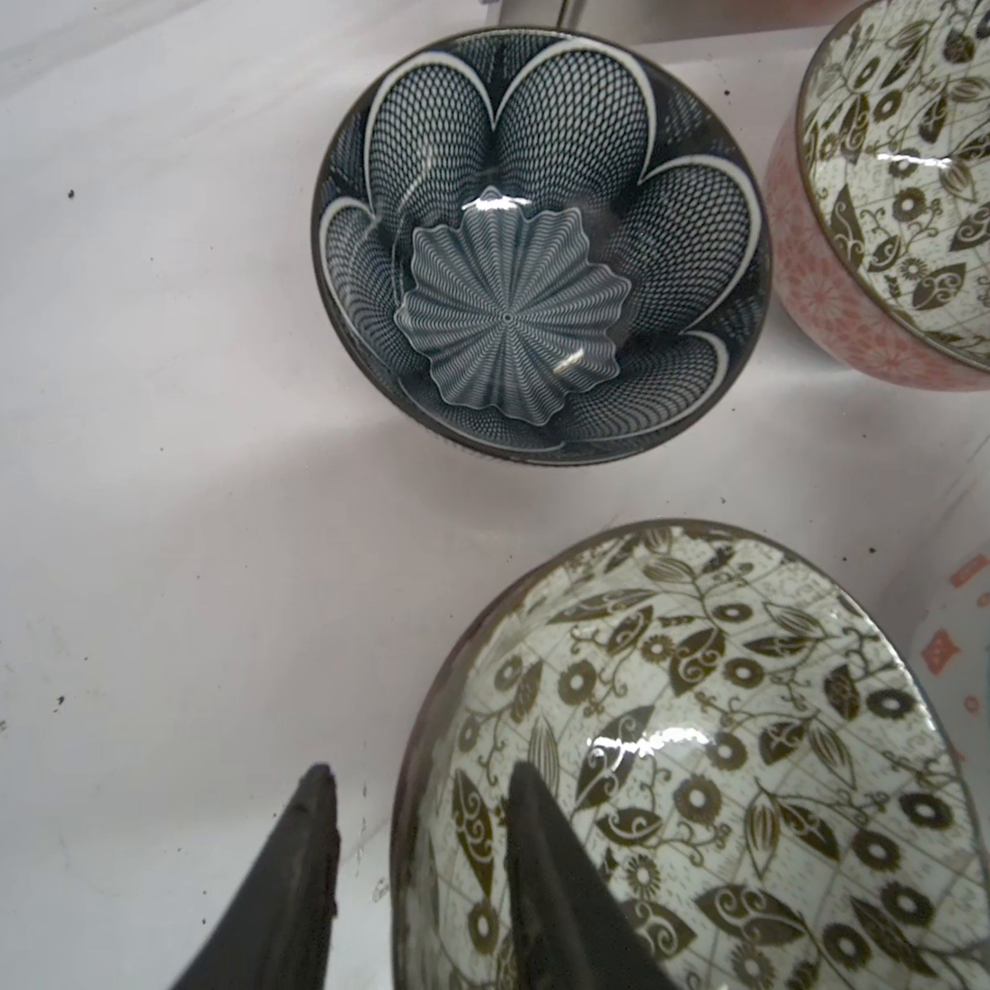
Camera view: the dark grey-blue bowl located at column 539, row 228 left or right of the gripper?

right

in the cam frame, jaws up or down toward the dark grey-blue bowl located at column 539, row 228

up

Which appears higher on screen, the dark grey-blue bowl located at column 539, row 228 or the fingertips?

the dark grey-blue bowl located at column 539, row 228

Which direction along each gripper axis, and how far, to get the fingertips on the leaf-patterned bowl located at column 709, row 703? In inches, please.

right 2.9, then down 0.9, then forward 1.6

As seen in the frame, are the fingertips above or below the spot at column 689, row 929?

above

